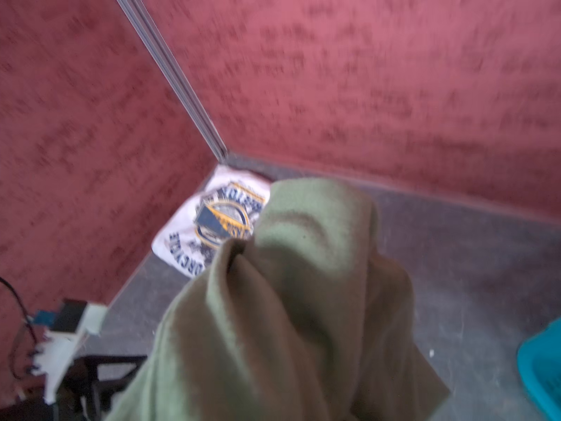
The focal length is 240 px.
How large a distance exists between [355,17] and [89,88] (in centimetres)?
54.8

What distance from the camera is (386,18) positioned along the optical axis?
0.315m

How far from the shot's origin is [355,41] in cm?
35.7

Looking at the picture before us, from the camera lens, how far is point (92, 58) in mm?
506

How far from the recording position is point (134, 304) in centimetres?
59.0

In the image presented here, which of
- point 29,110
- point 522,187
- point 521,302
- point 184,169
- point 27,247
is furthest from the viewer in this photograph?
point 184,169

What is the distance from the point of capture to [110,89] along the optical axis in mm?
545

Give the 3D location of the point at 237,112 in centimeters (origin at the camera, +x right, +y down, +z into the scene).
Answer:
(-11.6, -25.0, 64.2)

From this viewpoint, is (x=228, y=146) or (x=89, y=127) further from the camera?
(x=228, y=146)

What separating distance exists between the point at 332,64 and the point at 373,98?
0.091 metres

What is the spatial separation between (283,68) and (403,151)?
0.286 meters

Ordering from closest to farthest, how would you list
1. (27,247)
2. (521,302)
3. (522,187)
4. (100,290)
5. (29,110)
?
(521,302) < (522,187) < (29,110) < (27,247) < (100,290)

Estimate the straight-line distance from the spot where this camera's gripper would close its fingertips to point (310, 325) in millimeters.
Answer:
12

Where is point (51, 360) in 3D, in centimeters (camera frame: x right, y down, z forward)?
(-26.1, 16.0, 28.3)

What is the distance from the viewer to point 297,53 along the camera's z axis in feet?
1.378

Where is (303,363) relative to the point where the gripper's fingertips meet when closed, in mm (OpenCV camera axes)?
(5, -4, -21)

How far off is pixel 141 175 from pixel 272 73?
0.434 m

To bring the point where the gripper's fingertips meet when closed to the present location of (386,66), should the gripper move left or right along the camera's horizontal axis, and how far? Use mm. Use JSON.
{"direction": "right", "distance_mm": 166}

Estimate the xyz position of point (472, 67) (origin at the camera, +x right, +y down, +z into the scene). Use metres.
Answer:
(0.264, -0.184, 0.310)

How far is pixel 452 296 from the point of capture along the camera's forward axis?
40.0 centimetres

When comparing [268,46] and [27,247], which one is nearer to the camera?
[268,46]

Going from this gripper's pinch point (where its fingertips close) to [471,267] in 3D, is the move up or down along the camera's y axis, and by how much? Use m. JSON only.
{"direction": "down", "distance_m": 0.047}

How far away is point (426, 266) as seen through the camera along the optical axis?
17.23 inches

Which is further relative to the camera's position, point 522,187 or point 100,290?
point 100,290

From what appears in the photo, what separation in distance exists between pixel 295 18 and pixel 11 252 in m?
0.667

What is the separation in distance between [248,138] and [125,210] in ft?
1.242

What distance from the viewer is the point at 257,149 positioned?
73.3 centimetres
